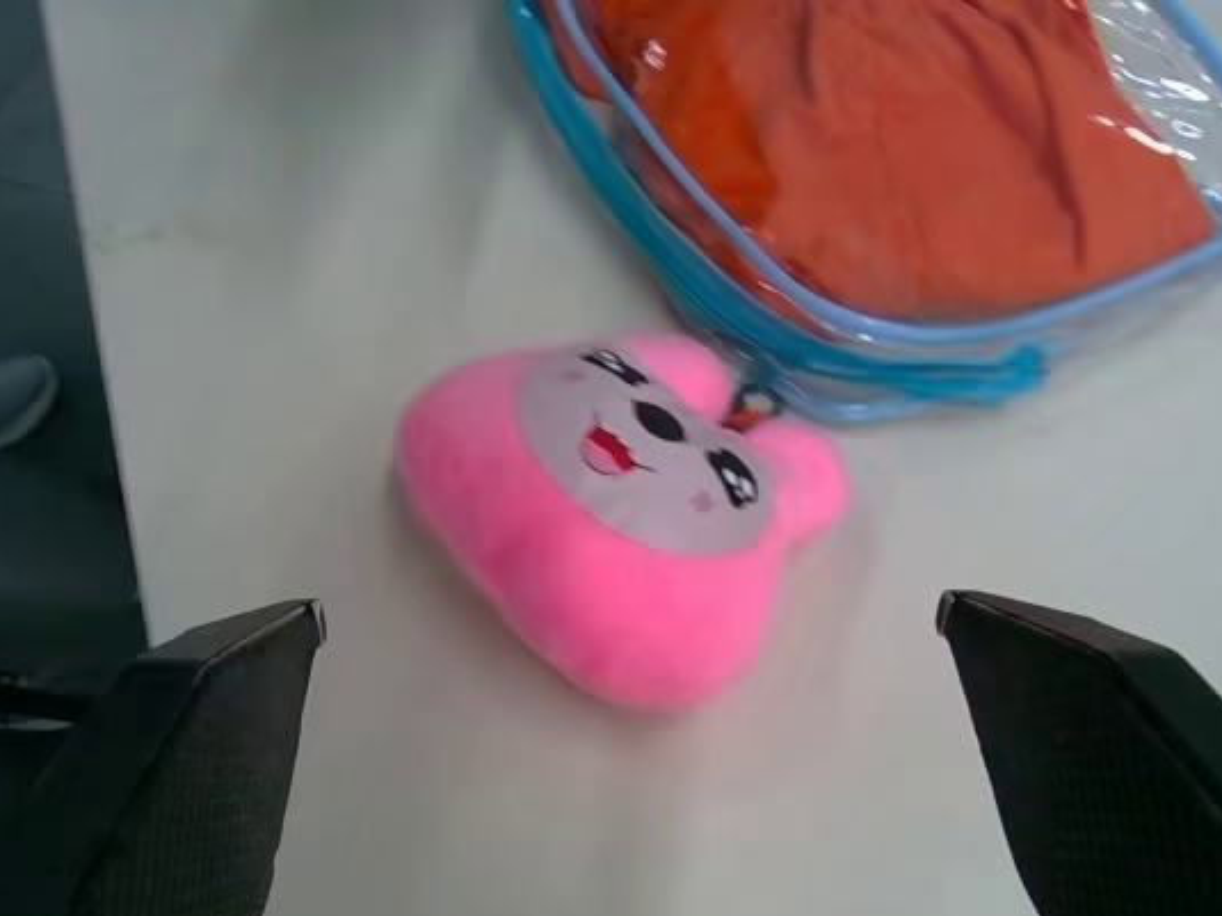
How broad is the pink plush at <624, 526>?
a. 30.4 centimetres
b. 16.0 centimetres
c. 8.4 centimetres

c

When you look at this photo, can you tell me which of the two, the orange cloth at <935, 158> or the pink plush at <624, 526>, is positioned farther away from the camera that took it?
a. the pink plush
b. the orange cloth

b

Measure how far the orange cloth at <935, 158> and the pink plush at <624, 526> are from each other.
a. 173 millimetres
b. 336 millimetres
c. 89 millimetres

a

